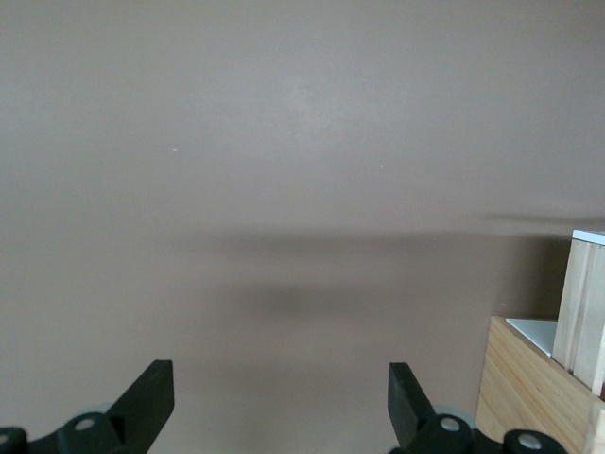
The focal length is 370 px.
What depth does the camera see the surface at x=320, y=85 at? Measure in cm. 46.3 centimeters.
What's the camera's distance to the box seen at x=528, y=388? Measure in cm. 43.1 centimeters.
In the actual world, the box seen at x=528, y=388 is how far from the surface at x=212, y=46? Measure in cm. 56.6 centimeters.
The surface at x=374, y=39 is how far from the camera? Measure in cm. 45.1 centimeters.
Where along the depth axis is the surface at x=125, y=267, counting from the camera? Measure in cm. 51.7 centimeters.
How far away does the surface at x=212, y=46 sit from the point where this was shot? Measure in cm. 45.6 centimeters.
